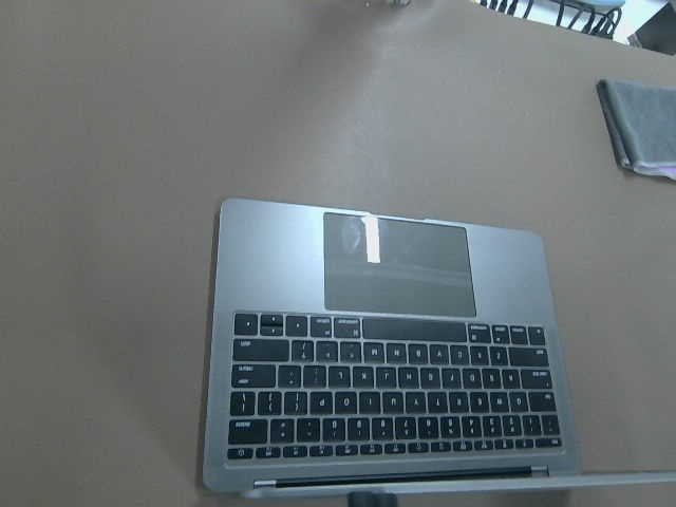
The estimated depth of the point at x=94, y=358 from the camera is thirty-four centimetres.
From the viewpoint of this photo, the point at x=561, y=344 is forty-four centimetres away.
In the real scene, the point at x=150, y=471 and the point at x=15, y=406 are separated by ten centimetres, point to point.
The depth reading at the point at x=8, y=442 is thirty-one centimetres.
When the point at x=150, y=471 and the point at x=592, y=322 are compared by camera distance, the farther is the point at x=592, y=322.
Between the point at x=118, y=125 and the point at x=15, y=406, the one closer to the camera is the point at x=15, y=406.
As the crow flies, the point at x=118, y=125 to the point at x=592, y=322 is forty-six centimetres.
